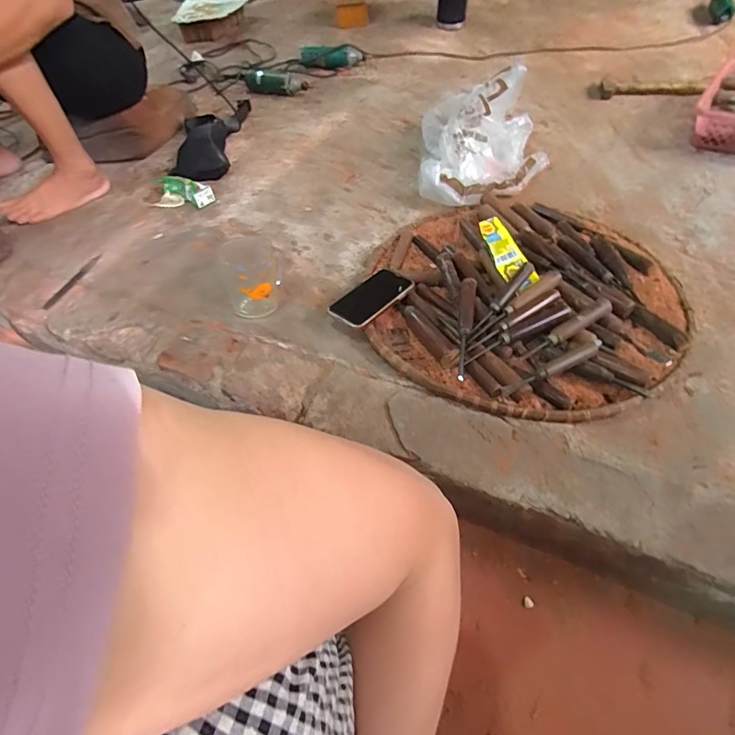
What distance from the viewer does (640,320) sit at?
2.101 feet

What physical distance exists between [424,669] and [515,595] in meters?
0.325

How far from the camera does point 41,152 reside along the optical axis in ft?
3.633

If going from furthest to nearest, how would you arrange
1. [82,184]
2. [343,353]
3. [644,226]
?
[82,184] → [644,226] → [343,353]

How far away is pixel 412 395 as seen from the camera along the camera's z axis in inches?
22.49

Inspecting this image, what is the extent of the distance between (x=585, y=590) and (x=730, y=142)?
1024 millimetres

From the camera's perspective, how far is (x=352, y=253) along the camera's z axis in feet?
2.662

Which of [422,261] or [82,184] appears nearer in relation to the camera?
[422,261]

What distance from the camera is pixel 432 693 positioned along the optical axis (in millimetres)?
236

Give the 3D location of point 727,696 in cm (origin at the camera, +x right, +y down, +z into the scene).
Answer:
(37.1, 33.8, 43.4)

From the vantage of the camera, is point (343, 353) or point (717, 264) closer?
point (343, 353)

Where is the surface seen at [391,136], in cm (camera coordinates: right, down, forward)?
(6.3, -60.7, 110.7)

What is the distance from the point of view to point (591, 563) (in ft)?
1.612

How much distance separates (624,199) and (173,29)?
69.93 inches

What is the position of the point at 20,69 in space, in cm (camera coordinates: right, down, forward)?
(-61.6, -52.9, 74.7)

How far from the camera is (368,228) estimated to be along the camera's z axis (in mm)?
861

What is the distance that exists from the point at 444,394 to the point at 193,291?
1.641ft

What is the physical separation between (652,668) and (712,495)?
0.648ft

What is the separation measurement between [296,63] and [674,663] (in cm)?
169.0

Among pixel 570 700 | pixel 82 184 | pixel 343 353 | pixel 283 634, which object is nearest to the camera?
pixel 283 634

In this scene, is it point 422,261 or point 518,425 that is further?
point 422,261

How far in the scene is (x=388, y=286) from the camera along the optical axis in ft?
2.269

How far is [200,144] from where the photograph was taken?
964 mm
